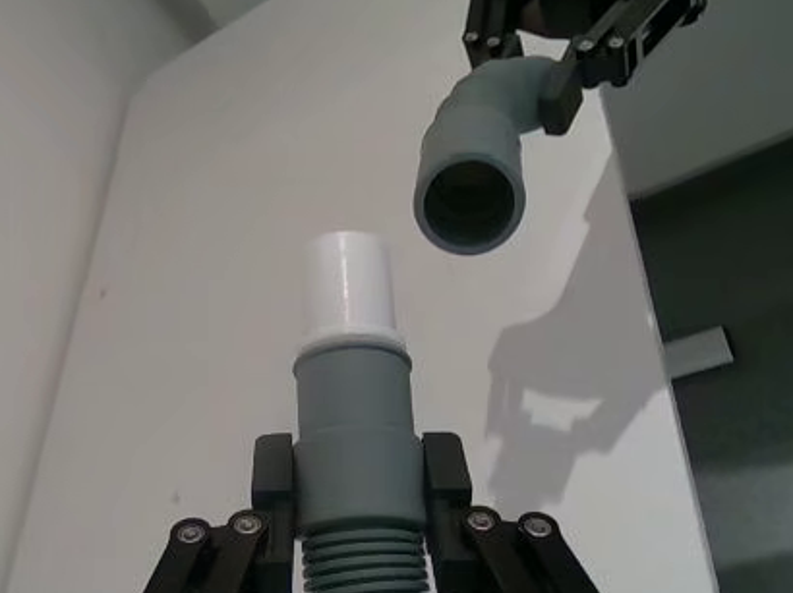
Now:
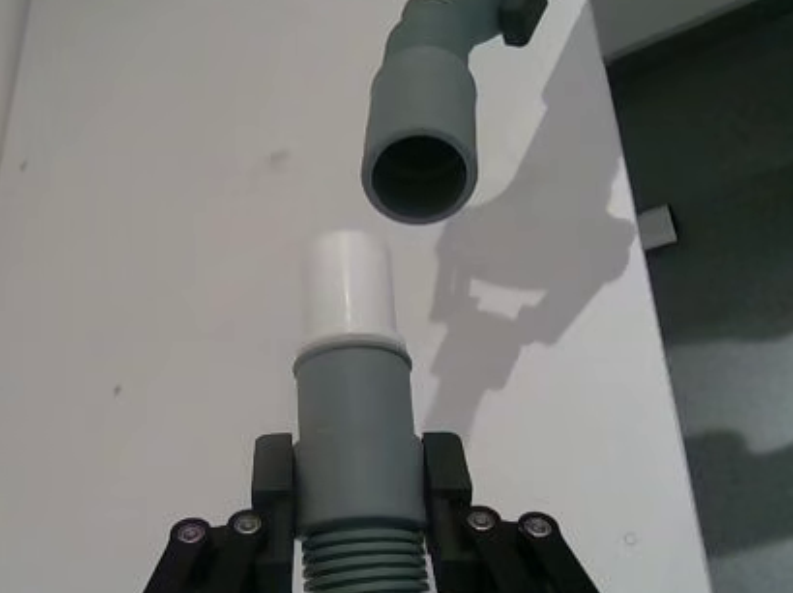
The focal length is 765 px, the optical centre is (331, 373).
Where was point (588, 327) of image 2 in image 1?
[636, 439]
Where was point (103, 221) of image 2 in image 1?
[179, 340]
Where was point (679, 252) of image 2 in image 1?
[736, 372]
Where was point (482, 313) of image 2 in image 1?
[536, 428]
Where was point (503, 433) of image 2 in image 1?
hidden
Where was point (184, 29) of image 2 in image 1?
[258, 171]
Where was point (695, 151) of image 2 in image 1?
[746, 275]
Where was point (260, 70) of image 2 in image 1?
[325, 206]
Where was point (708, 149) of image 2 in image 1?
[760, 274]
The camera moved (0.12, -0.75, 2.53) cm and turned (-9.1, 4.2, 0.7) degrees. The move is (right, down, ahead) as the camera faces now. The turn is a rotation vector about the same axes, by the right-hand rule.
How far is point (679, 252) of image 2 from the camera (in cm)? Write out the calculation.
In image 1: (736, 372)
Lens distortion: small
Without the rotation = (736, 372) rotated by (9.1, -4.2, -0.7) degrees = (671, 247)
Parallax in x = 671 − 679 = -8 px, too small to triangulate
Depth ≈ 101.9 cm
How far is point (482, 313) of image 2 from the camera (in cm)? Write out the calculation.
In image 1: (536, 428)
Lens distortion: small
Without the rotation = (536, 428) rotated by (9.1, -4.2, -0.7) degrees = (477, 304)
Parallax in y = 304 − 313 = -9 px, too small to triangulate
Depth ≈ 35.7 cm
